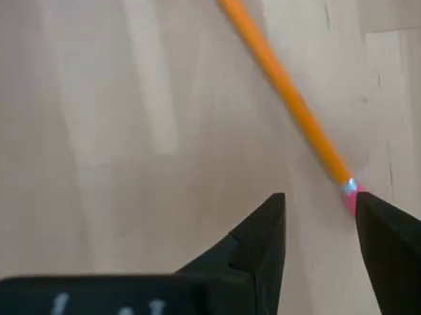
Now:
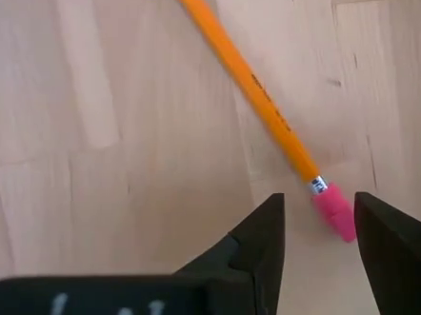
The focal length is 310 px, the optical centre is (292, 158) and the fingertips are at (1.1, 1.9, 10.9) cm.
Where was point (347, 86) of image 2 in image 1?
[371, 102]
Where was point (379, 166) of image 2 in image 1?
[395, 170]
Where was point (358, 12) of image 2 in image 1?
[383, 40]
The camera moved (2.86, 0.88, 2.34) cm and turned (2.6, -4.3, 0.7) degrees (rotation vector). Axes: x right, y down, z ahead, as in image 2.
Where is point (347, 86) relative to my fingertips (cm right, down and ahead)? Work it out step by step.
Match in image 1: (371, 102)
Lens distortion: small
Without the rotation = (371, 102) rotated by (-2.6, 4.3, -0.7) degrees = (395, 114)
Disparity in x = 395 - 347 = 48 px
Pixels from centre = 395 - 292 = 103 px
Depth = (focal length * move right - pixels from centre * move ahead) / disparity = (310 * 2.86 - 103 * 2.34) / 48 = (886.6 - 241.02) / 48 = 645.58 / 48 = 13.4 cm
Right of the camera = (x - centre x) * depth / focal length = (347 - 292) * 13.4 / 310 = 2.4 cm
Down from the camera = (y - centre y) * depth / focal length = (86 - 158) * 13.4 / 310 = -3.1 cm
Offset = (right, down, depth) - fingertips = (2.4, -3.1, 13.4) - (1.1, 1.9, 10.9) = (1.3, -5.0, 2.5) cm
Between the fingers? no
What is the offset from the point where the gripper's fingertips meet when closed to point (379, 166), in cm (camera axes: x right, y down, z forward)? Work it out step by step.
Match in image 1: (395, 170)
Lens distortion: small
Without the rotation = (395, 170) rotated by (-2.6, 4.3, -0.7) degrees = (422, 183)
Disparity in x = 422 - 379 = 43 px
Pixels from centre = 422 - 292 = 130 px
Depth = (focal length * move right - pixels from centre * move ahead) / disparity = (310 * 2.86 - 130 * 2.34) / 43 = (886.6 - 304.2) / 43 = 582.4 / 43 = 13.5 cm
Right of the camera = (x - centre x) * depth / focal length = (379 - 292) * 13.5 / 310 = 3.8 cm
Down from the camera = (y - centre y) * depth / focal length = (166 - 158) * 13.5 / 310 = 0.3 cm
Offset = (right, down, depth) - fingertips = (3.8, 0.3, 13.5) - (1.1, 1.9, 10.9) = (2.7, -1.6, 2.6) cm
Between the fingers? no
